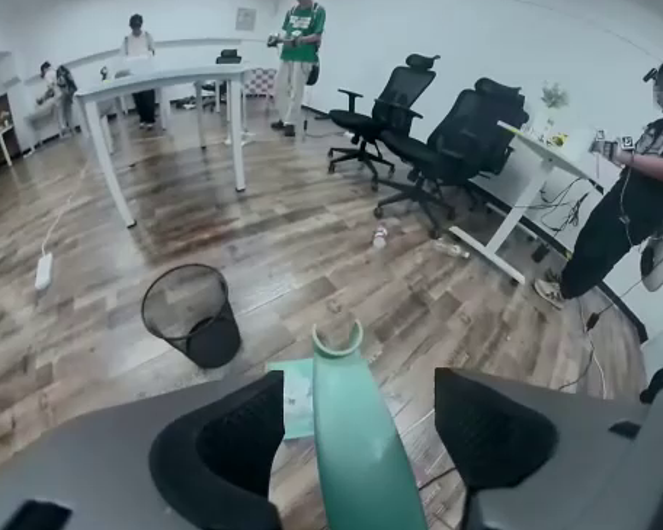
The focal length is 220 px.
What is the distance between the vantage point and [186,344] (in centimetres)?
50.5

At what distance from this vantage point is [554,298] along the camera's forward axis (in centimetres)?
99.3

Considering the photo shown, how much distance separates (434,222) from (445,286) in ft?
1.532

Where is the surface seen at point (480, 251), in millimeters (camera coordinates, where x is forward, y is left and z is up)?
(1188, -928, 83)

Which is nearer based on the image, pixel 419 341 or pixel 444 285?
pixel 419 341

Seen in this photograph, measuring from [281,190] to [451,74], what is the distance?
7.570ft

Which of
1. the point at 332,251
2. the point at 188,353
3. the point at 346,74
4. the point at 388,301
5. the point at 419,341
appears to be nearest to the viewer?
the point at 188,353

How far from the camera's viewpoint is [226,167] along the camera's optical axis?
5.375ft

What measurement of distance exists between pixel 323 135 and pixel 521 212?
2.480m

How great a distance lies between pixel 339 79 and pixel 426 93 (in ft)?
5.670

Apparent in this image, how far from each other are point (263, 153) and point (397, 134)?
1265mm

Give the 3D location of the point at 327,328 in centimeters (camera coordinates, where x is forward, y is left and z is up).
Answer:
(79.6, 1.6, -23.6)

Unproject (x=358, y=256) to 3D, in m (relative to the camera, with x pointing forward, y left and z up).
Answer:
(1.082, -0.132, 0.043)

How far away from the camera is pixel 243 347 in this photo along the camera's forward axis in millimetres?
709

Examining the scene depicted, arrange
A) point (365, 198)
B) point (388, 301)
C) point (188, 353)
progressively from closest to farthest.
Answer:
point (188, 353), point (388, 301), point (365, 198)

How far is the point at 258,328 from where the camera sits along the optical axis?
764mm

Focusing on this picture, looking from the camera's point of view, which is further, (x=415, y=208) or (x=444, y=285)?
(x=415, y=208)

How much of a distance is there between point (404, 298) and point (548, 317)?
977 mm

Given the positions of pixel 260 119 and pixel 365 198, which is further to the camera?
pixel 260 119

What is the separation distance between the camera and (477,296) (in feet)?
3.231

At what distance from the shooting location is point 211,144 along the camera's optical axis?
202.3cm

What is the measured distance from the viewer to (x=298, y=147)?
2150 millimetres

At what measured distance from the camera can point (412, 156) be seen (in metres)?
1.061
